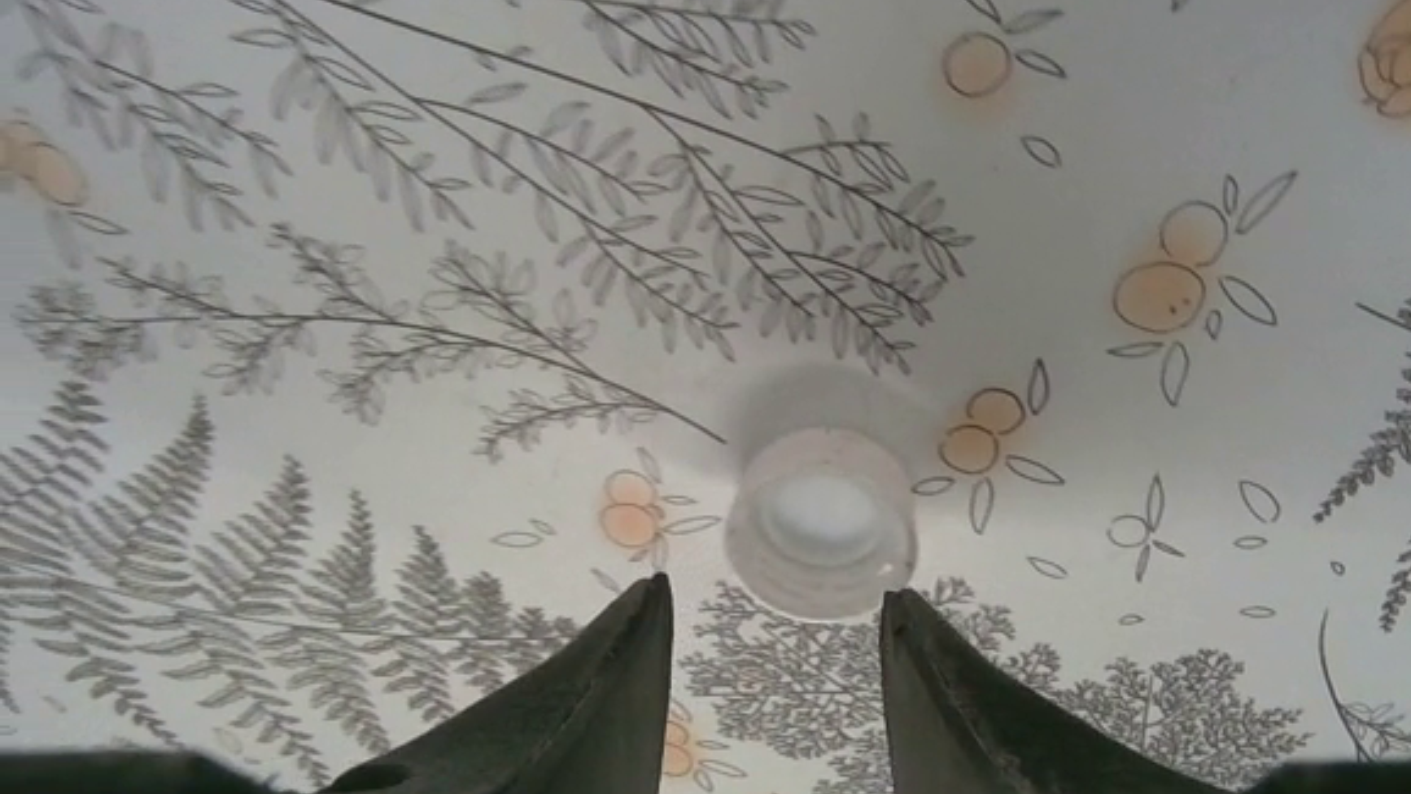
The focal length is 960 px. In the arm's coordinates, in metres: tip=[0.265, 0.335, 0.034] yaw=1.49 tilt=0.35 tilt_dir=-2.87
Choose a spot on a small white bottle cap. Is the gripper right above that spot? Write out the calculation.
Small white bottle cap: at (821, 533)
Where the gripper would land: (792, 527)
Gap right in the image ≈ 0.005 m
Gap up in the image ≈ -0.002 m
Image right, in the arm's axes = (cos(yaw), sin(yaw)) = (cos(1.49), sin(1.49)) = (0.081, 0.997)
Image up, in the arm's axes = (-sin(yaw), cos(yaw)) = (-0.997, 0.081)
Move = gap right × image right + gap up × image up = 0.005 × (0.081, 0.997) + (-0.002) × (-0.997, 0.081) = (0.002, 0.005) m
New position = tip + move = (0.265, 0.335) + (0.002, 0.005) = (0.267, 0.340) m
Length of the move = √(0.002² + 0.005²) = 0.005 m
Lined up (within 0.02 m)? 0.005 < 0.02, so yes
